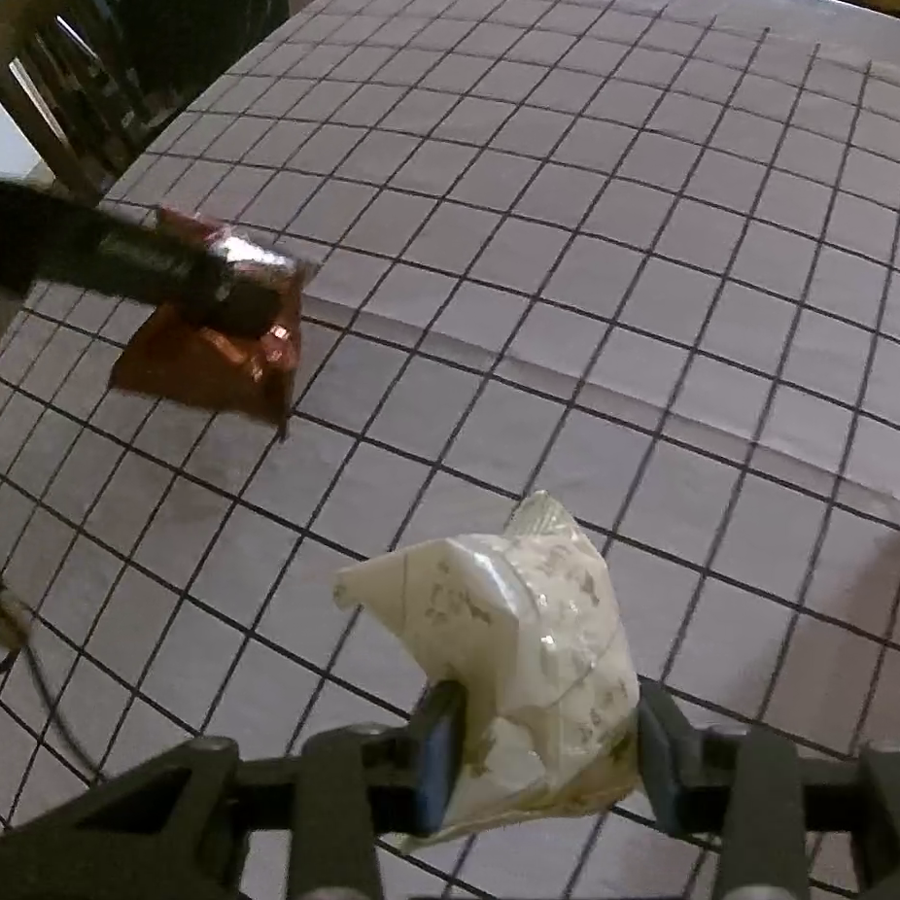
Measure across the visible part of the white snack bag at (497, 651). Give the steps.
Real size: about 5.3 cm
Edges: (452, 537), (562, 815)
Apparent size = sqrt((562 - 452)^2 + (815 - 537)^2) = 299 px
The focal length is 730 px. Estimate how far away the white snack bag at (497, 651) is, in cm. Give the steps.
Depth = focal length * real size / apparent size = 730 * 5.3 / 299 = 12.9 cm
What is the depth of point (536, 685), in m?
0.117
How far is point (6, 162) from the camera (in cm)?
136.5
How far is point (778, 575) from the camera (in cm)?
26.8
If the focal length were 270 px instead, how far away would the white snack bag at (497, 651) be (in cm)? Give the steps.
Depth = focal length * real size / apparent size = 270 * 5.3 / 299 = 4.8 cm
